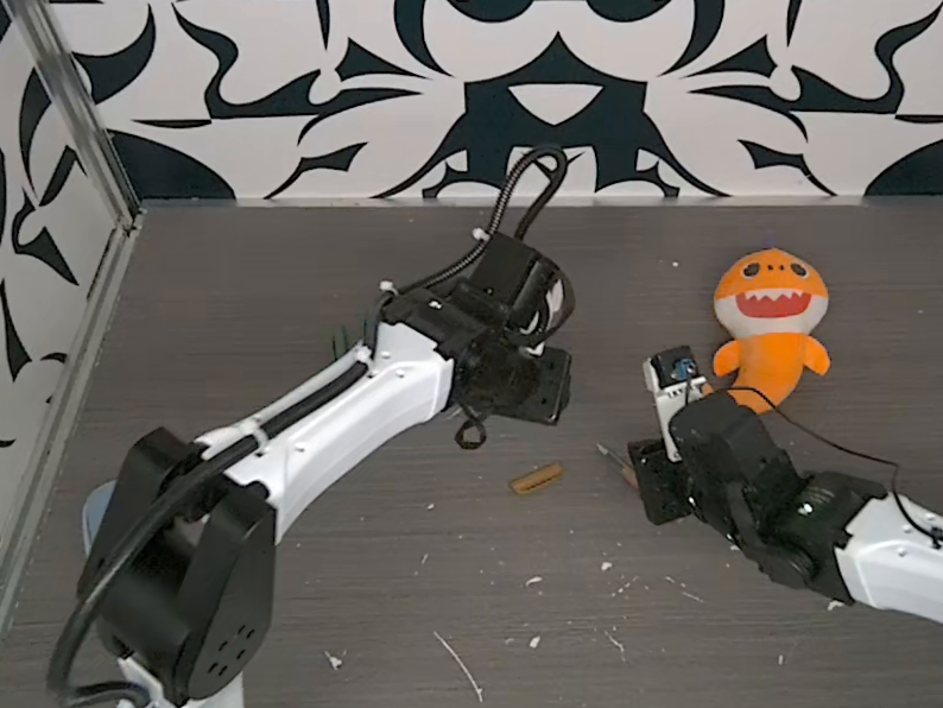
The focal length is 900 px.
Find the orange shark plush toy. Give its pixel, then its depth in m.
(769, 302), 1.030 m
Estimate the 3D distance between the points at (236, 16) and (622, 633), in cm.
81.8
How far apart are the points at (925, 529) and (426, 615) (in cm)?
49.9
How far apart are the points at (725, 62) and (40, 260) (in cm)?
87.8
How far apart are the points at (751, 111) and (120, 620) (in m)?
0.987
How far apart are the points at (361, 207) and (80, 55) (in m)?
0.400
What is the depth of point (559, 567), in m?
0.909
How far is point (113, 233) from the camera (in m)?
1.285
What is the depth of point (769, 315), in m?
1.019
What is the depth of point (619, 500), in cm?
96.8
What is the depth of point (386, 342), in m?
0.621
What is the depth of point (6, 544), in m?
0.976
